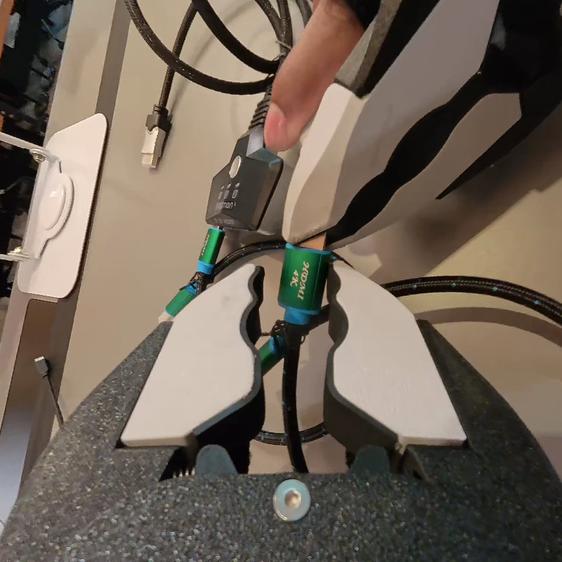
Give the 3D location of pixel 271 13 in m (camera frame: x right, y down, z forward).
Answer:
(-0.007, -0.196, 0.234)

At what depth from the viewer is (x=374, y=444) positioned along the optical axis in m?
0.063

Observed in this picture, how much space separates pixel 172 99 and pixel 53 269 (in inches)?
9.71

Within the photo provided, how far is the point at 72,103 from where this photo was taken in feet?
1.483

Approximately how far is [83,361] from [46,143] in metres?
0.352

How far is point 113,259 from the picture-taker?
325 millimetres

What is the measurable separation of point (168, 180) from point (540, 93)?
27.3 cm

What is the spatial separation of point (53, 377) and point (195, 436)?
15.00 inches

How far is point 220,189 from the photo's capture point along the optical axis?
211mm

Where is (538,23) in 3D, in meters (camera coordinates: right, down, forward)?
(0.076, -0.076, 0.090)

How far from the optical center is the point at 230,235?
9.52 inches

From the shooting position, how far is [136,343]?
0.281 meters

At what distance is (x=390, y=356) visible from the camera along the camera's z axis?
0.079 m

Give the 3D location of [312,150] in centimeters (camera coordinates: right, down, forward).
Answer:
(1.0, -4.1, 10.0)

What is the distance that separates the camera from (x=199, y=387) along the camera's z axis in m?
0.073

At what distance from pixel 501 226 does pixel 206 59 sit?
0.954 ft

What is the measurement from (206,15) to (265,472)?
0.857ft

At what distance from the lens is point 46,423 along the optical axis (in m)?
0.343
